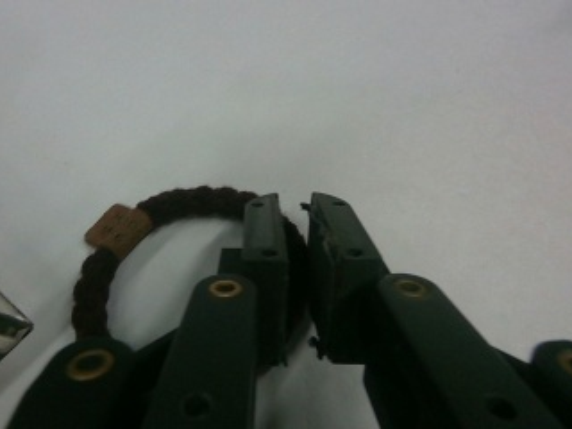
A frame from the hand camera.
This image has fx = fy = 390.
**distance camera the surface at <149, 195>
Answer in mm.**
122 mm.

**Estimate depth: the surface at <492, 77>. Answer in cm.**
15.5 cm.

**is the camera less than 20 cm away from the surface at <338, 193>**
Yes.

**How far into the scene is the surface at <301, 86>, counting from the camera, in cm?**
14.7 cm.

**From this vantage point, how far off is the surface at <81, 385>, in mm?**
50 mm.

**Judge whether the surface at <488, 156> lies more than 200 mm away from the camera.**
No.

